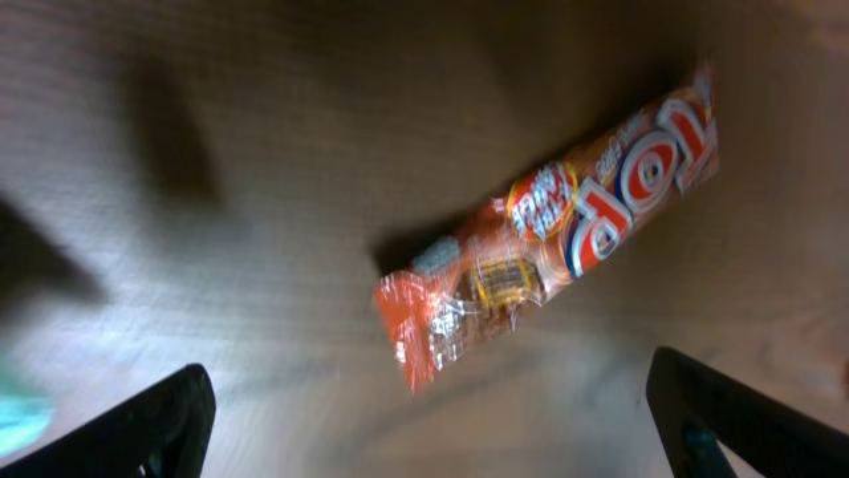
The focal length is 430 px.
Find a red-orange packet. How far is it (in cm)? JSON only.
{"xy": [547, 230], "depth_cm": 16.7}
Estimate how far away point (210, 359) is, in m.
0.144
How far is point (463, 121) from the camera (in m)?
0.155
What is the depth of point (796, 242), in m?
0.282
